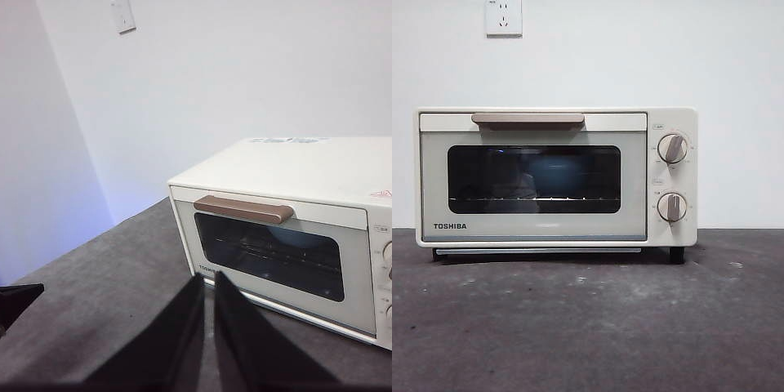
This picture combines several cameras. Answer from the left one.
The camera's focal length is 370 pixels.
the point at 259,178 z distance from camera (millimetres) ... 471
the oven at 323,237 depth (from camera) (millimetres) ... 400
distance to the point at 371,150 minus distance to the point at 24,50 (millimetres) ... -868
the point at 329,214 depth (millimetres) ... 378
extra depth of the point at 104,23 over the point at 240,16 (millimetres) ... 306
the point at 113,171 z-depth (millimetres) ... 1385
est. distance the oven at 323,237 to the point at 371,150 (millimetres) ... 153
